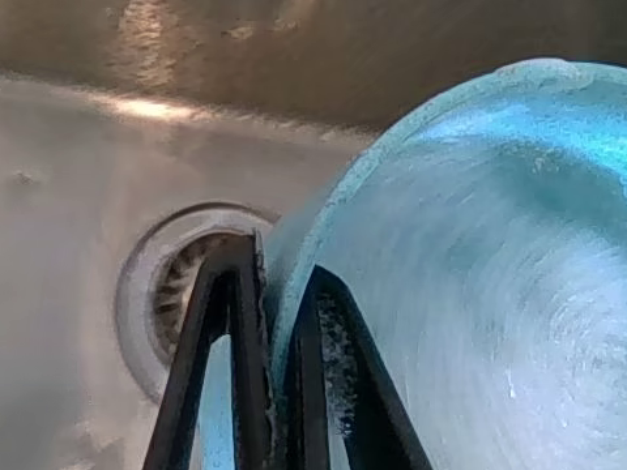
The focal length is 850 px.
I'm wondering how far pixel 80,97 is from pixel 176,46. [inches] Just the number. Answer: 2.3
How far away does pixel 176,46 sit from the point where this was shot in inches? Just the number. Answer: 14.9
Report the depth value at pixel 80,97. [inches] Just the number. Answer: 15.7
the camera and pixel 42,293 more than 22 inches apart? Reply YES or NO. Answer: NO
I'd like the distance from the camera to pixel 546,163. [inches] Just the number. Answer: 6.7
